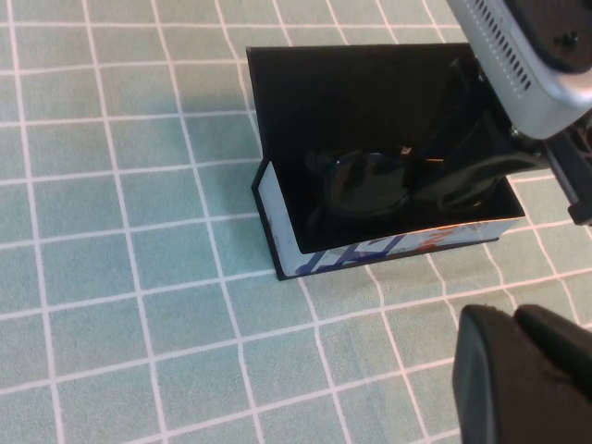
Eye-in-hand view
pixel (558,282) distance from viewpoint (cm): 39.6
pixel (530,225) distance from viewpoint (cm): 41.2
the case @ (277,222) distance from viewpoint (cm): 33.7
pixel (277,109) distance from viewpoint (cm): 33.5
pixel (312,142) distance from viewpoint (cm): 33.8
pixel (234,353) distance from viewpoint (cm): 31.3
